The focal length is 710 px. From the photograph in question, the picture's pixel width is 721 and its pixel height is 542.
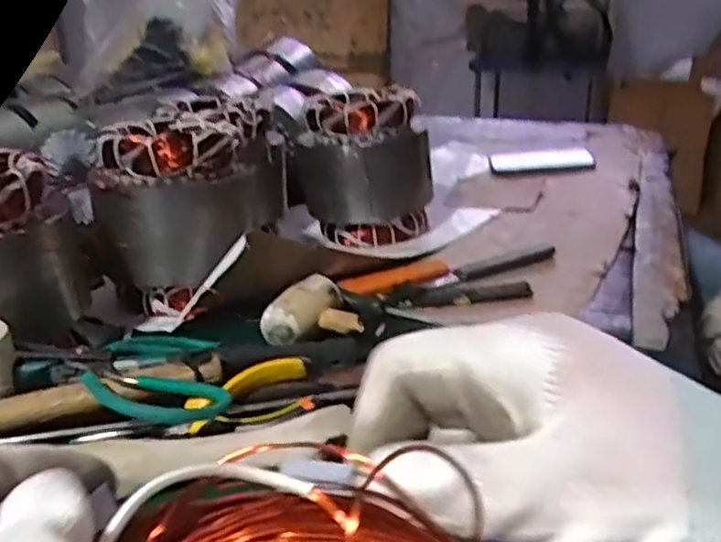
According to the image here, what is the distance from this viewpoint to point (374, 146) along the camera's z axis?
79.0cm

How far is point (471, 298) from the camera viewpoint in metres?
0.68

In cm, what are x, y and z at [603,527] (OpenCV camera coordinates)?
(5.8, 6.2, 17.2)

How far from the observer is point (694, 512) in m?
0.17

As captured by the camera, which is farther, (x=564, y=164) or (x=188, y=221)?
(x=564, y=164)

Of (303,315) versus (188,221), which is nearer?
(303,315)

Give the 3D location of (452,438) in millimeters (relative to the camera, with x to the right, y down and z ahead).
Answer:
(26, 47, 200)

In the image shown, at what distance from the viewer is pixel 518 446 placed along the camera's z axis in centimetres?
18.4

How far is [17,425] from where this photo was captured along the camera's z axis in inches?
18.65

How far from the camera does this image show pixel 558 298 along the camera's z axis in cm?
70.4

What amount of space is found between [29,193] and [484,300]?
0.41 metres

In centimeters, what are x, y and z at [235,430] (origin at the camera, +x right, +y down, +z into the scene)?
(-8.3, 10.6, 47.3)

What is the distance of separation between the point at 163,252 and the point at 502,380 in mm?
505

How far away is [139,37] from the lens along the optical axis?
3.725 ft

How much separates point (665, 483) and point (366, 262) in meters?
0.54

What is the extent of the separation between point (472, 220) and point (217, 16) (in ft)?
1.95

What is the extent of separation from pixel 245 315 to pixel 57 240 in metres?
0.17

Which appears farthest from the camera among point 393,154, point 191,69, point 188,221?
point 191,69

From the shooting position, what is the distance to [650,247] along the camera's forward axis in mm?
804

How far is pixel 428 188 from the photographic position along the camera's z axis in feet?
2.80

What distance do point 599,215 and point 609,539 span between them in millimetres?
759

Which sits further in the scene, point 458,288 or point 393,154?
point 393,154

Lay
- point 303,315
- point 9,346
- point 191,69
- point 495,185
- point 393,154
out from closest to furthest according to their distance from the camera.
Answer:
point 9,346, point 303,315, point 393,154, point 495,185, point 191,69
